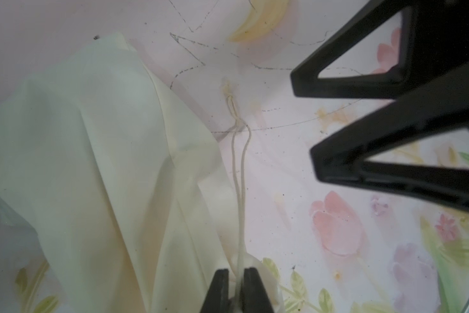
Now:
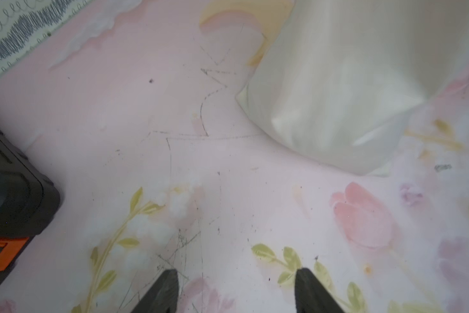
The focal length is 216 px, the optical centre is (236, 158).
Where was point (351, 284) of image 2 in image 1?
[322, 290]
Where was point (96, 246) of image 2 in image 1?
[23, 267]
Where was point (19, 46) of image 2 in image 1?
out of view
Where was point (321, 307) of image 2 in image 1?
on the gripper
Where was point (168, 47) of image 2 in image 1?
out of view
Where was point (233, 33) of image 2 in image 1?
out of view
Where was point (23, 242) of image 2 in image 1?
out of view
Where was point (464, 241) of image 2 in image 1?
[412, 247]
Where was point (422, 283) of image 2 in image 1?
[378, 285]
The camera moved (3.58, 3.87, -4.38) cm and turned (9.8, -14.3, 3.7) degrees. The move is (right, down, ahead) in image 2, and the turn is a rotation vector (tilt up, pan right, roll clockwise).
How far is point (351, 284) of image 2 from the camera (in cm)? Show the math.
Same point in image 1: (322, 290)
Lens distortion: small, but non-square pixels can throw off triangulation
Depth ≈ 21.6 cm
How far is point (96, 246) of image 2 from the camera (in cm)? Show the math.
Same point in image 1: (23, 267)
Lens distortion: small, but non-square pixels can throw off triangulation
Depth ≈ 26.0 cm
